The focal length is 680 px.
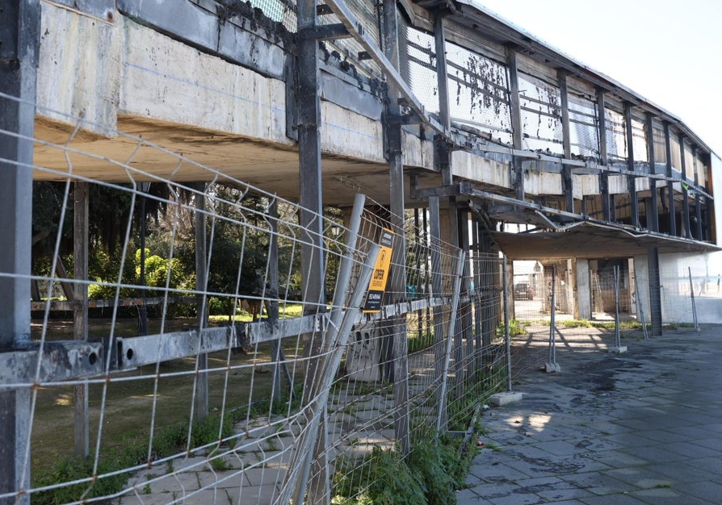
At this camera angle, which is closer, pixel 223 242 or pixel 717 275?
pixel 223 242

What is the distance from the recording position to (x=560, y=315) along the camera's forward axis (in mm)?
26625

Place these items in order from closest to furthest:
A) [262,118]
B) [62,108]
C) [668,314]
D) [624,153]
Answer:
[62,108] → [262,118] → [624,153] → [668,314]

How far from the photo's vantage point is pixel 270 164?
6.65 meters

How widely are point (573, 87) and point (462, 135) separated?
514 centimetres

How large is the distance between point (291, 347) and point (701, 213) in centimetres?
1637

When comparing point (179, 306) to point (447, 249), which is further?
point (179, 306)

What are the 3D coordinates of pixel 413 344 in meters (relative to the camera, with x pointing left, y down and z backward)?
(-0.88, 1.56, -11.68)

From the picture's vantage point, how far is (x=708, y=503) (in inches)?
210

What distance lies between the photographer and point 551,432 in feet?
25.3

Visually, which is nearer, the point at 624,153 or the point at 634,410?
the point at 634,410

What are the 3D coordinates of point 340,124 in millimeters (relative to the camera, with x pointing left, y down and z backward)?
(188, -1158, -6095)

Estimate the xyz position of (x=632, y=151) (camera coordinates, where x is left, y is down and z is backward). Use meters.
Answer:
(-6.24, -2.34, -15.90)

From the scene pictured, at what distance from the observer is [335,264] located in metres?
11.0

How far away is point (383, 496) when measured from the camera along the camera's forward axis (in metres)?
4.17

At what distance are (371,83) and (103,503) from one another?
4.53 meters

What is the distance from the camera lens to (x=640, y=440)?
7.35 m

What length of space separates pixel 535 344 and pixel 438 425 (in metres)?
11.2

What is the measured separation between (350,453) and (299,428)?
2.41 meters

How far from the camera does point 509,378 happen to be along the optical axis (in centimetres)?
997

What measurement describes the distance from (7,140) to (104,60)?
1.21 m

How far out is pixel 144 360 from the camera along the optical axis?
5.91 feet

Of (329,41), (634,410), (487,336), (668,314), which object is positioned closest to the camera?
(329,41)
